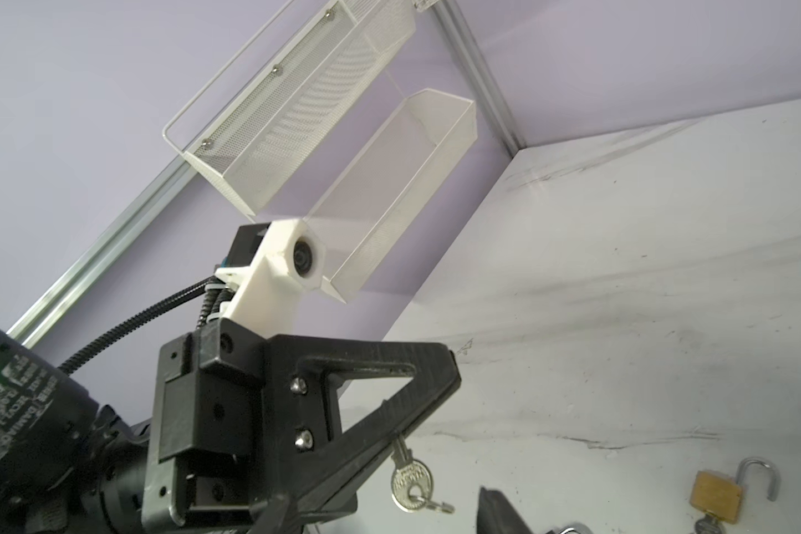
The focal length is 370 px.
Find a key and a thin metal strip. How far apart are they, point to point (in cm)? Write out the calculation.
Key: pixel (413, 479), depth ≈ 13.9 cm
Thin metal strip: pixel (454, 26), depth ≈ 65.8 cm
Difference in the image plane ≈ 52.2 cm
Depth difference = 65.8 - 13.9 = 51.9 cm
Total distance = √(difference in the image plane² + depth difference²) = √(52.2² + 51.9²) = 73.6 cm
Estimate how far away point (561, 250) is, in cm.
51.4
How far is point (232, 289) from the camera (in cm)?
20.9
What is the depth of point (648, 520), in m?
0.285
